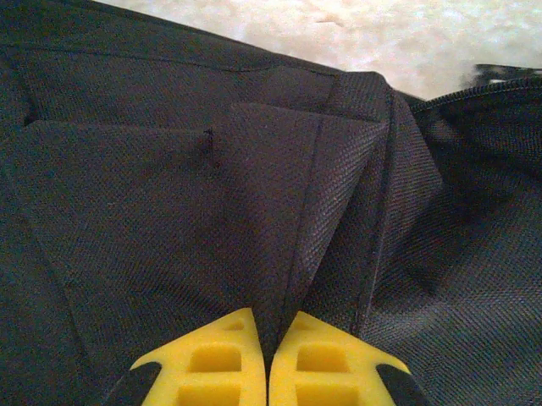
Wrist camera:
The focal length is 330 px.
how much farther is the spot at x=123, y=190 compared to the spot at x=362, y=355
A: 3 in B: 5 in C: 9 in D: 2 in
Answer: B
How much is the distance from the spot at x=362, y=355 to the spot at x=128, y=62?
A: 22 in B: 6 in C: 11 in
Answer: C
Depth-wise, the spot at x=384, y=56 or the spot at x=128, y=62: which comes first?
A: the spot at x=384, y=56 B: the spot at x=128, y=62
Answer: B
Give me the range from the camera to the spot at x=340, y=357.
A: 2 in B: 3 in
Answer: B
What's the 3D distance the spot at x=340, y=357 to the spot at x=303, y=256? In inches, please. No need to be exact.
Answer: 1 in.
